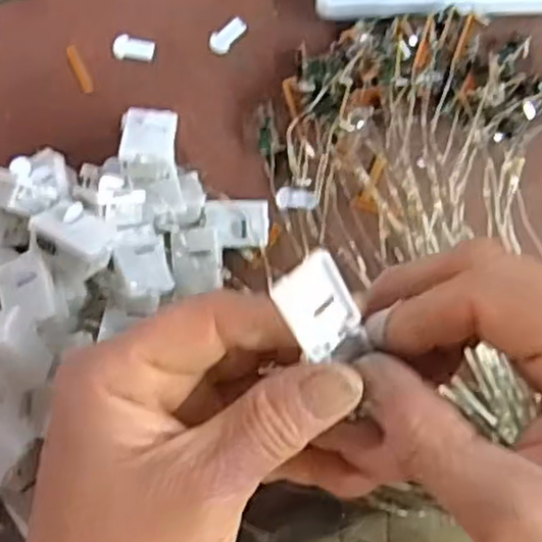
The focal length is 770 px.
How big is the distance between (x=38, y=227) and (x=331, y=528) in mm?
201

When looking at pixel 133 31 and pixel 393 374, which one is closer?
pixel 393 374

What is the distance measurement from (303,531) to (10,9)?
10.72 inches

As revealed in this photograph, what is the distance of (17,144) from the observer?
33.5 centimetres

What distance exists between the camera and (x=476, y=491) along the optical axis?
20.0cm

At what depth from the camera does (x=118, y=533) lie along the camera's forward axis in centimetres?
20.2

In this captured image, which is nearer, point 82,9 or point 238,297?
point 238,297

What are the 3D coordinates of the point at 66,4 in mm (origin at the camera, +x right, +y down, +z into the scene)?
(-91, -120, 342)

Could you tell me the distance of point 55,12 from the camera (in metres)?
0.342

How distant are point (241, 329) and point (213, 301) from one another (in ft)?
0.036

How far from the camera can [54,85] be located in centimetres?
33.9

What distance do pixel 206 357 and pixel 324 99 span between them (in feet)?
0.450

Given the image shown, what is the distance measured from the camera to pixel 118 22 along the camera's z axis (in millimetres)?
342

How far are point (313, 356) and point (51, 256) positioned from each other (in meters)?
0.111

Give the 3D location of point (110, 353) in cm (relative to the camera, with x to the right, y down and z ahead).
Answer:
(-4.4, 2.2, 21.8)

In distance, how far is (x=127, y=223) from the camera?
287 millimetres

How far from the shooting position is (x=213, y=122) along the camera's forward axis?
337 millimetres

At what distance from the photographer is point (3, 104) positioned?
0.336m

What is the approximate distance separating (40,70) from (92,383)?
177 mm

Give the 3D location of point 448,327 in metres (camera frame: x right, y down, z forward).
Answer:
(0.049, 0.015, 0.209)
